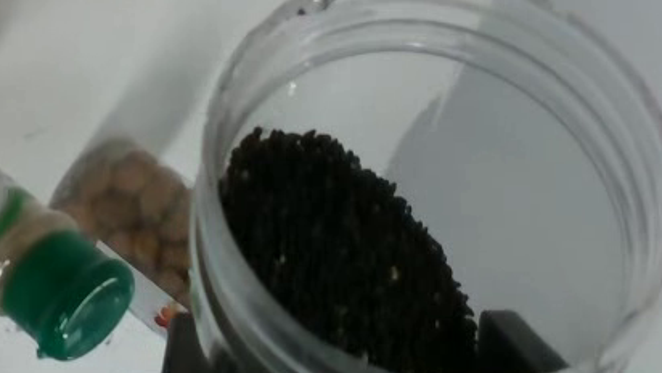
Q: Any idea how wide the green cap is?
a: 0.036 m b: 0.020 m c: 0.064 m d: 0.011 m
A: a
